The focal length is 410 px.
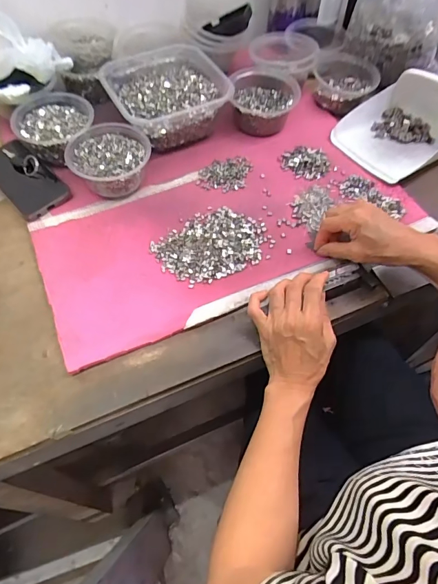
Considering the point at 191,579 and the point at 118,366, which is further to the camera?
the point at 191,579

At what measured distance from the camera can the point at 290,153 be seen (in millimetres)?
633

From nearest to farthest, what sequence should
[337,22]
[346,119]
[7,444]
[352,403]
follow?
1. [7,444]
2. [352,403]
3. [346,119]
4. [337,22]

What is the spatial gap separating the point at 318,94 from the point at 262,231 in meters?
0.31

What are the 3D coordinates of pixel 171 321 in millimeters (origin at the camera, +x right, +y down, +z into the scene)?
(-58, 35, 489)

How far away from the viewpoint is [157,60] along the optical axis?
2.213 feet

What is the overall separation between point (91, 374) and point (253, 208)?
312 millimetres

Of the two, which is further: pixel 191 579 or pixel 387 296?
pixel 191 579

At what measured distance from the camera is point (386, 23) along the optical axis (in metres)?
0.67

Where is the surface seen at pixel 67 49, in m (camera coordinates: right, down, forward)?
(-0.249, -0.399, 0.667)

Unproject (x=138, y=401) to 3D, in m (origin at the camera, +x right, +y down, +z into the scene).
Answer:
(-0.089, 0.122, 0.450)

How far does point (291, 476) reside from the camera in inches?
15.64

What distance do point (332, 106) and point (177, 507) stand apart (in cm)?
95.9

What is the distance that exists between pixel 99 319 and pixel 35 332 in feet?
0.26

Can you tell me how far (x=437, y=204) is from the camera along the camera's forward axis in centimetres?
59.0

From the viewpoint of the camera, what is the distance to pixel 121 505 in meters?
1.02

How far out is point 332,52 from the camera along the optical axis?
0.71 meters

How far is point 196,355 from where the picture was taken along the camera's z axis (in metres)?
0.47

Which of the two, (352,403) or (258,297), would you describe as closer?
(258,297)

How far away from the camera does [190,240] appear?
0.54 meters

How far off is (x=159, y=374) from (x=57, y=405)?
0.11m

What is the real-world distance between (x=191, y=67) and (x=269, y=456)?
0.61m

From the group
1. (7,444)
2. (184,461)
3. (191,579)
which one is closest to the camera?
(7,444)
